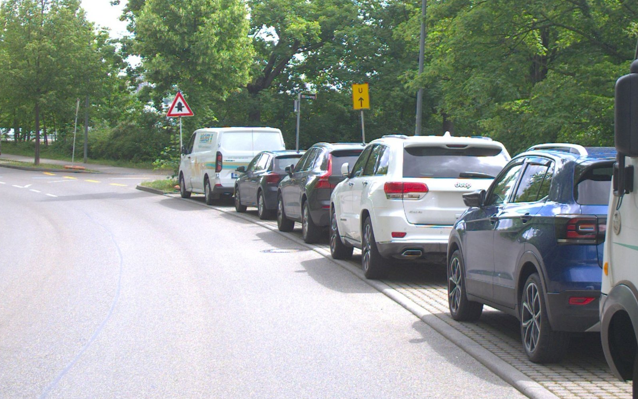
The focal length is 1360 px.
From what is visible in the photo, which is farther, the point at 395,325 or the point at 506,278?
the point at 395,325

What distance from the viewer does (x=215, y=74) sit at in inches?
1620

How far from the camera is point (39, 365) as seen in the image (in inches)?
414

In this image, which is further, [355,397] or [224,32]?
[224,32]

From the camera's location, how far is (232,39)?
136 ft

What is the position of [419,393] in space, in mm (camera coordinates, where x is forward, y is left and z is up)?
(9022, -663, -1272)

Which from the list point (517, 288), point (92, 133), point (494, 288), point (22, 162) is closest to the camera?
point (517, 288)

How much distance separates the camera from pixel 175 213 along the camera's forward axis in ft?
107

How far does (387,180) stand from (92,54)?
4338cm

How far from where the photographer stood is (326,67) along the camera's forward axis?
199ft

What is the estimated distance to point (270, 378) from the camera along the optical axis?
31.9ft

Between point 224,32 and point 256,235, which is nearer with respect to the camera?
point 256,235

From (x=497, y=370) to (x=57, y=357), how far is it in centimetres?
354

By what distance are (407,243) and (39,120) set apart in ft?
198

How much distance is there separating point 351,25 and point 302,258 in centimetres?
3934

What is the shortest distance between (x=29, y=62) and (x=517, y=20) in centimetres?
3520

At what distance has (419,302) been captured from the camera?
1419 centimetres

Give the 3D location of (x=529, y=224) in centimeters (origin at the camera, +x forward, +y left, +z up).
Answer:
(1007, -156, -19)

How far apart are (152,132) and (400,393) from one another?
168 ft

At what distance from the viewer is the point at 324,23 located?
56597 millimetres

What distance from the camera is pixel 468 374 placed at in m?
9.81

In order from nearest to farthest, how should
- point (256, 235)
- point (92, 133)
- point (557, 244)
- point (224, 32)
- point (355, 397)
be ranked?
point (355, 397)
point (557, 244)
point (256, 235)
point (224, 32)
point (92, 133)

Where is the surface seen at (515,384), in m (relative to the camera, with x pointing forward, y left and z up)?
(9.21, -1.32, -1.24)
